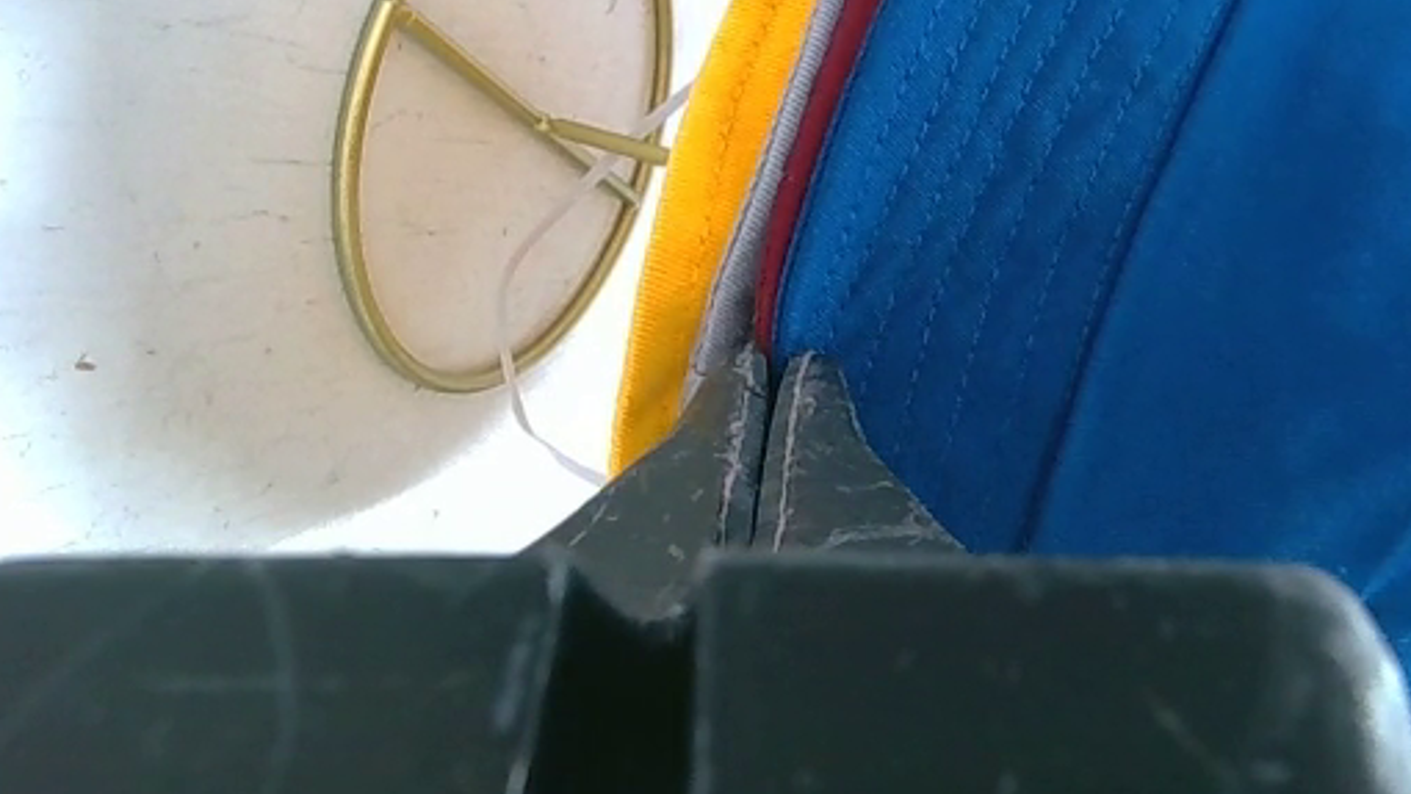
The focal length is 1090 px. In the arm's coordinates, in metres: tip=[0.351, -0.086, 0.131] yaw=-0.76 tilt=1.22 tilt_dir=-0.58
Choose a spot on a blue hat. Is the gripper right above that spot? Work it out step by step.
Blue hat: at (1235, 231)
Going straight down, the gripper lands at: (147, 197)
Gap right in the picture ≈ 0.063 m
Gap up in the picture ≈ -0.007 m
Picture right, in the arm's axes = (cos(yaw), sin(yaw)) = (cos(-0.76), sin(-0.76)) = (0.725, -0.689)
Picture up, in the arm's axes = (-sin(yaw), cos(yaw)) = (0.689, 0.725)
Move = gap right × picture right + gap up × picture up = 0.063 × (0.725, -0.689) + (-0.007) × (0.689, 0.725) = (0.041, -0.048) m
New position = tip + move = (0.351, -0.086) + (0.041, -0.048) = (0.392, -0.134) m
Length of the move = √(0.041² + (-0.048)²) = 0.063 m
Lined up (within 0.02 m)? 0.063 ≥ 0.02, so no
